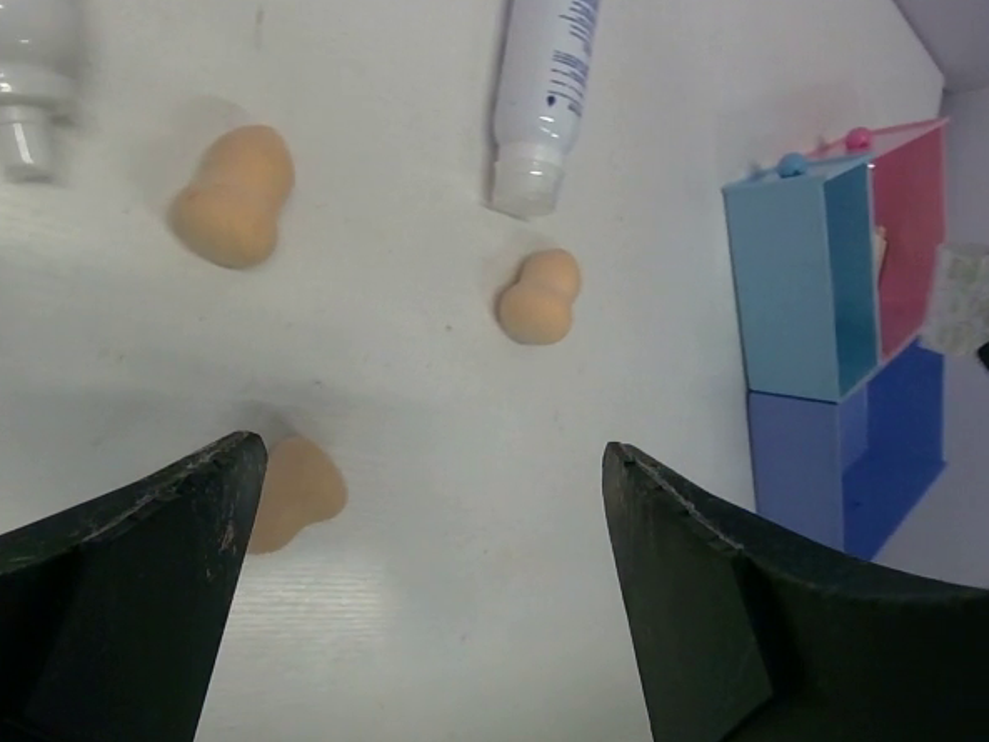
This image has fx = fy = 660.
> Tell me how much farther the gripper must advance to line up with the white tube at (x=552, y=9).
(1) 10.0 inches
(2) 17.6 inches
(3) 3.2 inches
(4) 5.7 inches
(1) 10.0 inches
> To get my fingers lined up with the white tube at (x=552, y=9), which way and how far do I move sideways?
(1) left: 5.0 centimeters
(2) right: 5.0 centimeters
(2) right: 5.0 centimeters
